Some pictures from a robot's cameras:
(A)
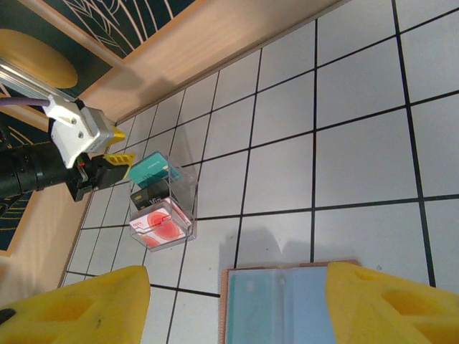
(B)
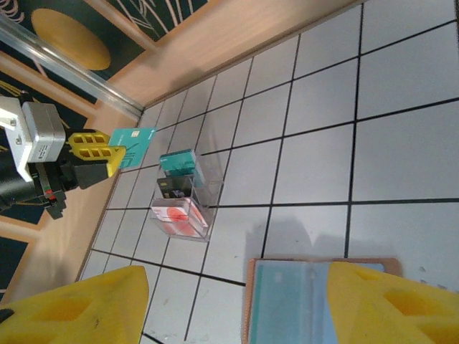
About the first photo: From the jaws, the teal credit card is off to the left as seen in the photo.
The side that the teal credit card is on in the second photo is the left.
